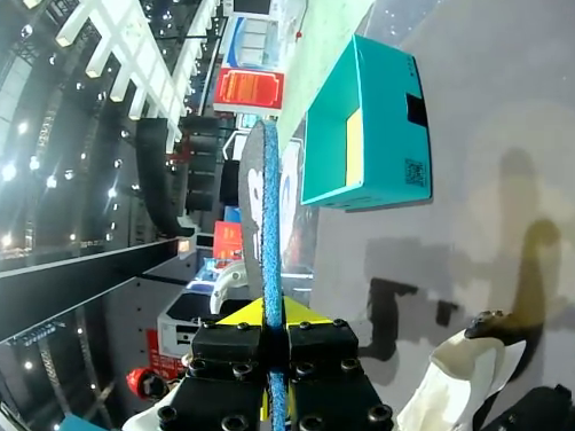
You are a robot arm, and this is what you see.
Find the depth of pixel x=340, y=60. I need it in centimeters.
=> 43.1 centimeters
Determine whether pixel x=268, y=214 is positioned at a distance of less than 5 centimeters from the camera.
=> no
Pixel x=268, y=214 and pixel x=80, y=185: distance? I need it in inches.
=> 259.4 inches
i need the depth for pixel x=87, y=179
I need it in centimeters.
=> 451.9 centimeters
